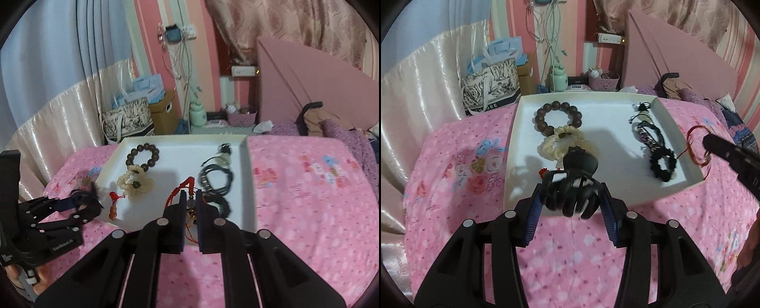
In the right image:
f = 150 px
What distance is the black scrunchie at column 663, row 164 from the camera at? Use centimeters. 23.6
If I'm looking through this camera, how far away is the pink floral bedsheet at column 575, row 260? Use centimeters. 15.1
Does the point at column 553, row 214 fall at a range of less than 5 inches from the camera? No
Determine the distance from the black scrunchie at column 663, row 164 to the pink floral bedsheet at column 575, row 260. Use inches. 8.8
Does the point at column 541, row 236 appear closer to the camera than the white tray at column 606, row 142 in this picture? Yes
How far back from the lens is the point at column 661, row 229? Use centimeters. 6.1
